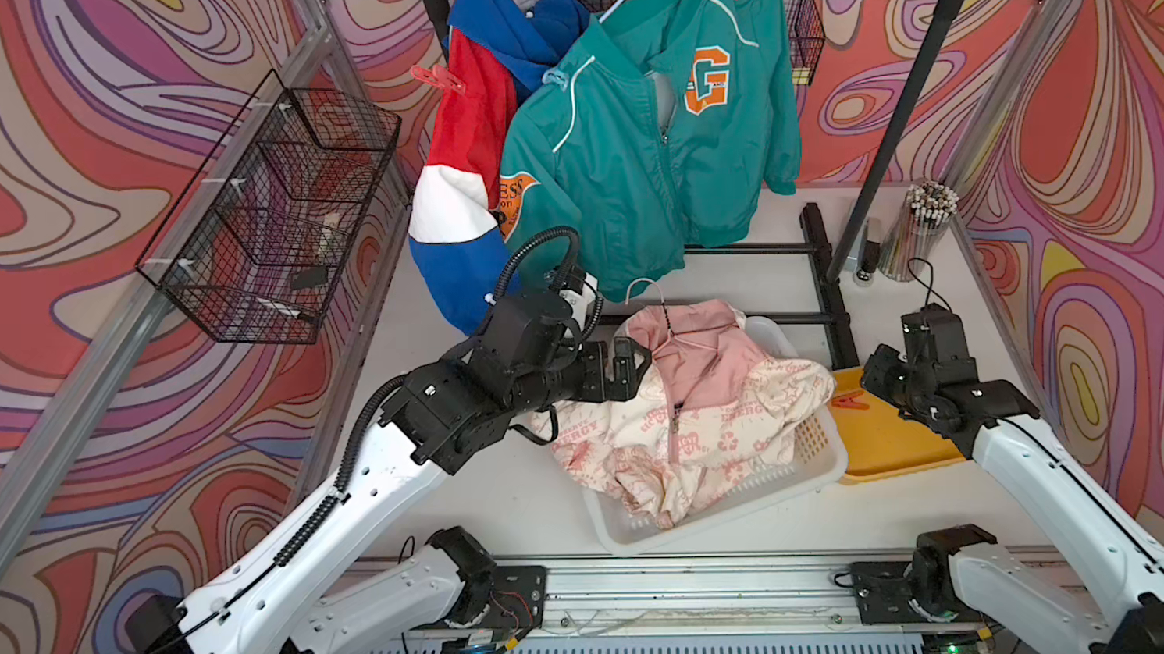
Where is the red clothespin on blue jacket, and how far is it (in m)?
(448, 80), 0.546 m
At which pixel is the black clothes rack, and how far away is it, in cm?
(835, 264), 99.9 cm
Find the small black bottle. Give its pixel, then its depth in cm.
(870, 257), 105.1 cm
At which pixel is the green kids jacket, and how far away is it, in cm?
(663, 129), 73.6 cm
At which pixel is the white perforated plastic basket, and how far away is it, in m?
(814, 459), 0.827 m
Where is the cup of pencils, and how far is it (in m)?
(928, 207), 0.946 m
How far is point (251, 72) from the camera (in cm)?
79.5
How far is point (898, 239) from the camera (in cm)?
102.7
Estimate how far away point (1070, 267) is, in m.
0.91
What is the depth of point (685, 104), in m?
0.75
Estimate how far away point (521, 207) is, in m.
0.67
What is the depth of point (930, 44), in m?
0.67
